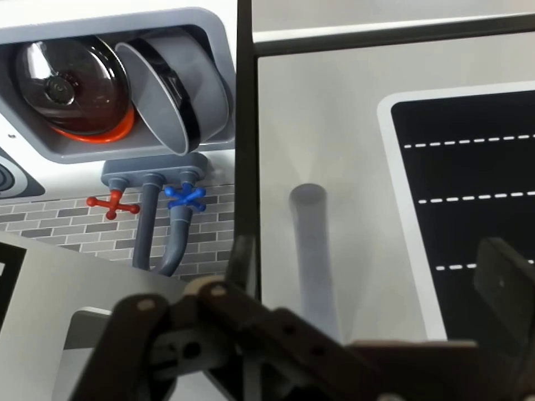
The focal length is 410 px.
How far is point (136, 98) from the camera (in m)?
0.428
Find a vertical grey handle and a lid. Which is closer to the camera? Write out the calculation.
Vertical grey handle: pixel (307, 196), depth ≈ 19.6 cm
Lid: pixel (72, 81), depth ≈ 41.3 cm
Compare the depths: 19.6 < 41.3
Closer to the camera: vertical grey handle
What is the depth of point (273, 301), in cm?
19.7
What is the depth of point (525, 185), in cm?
21.7
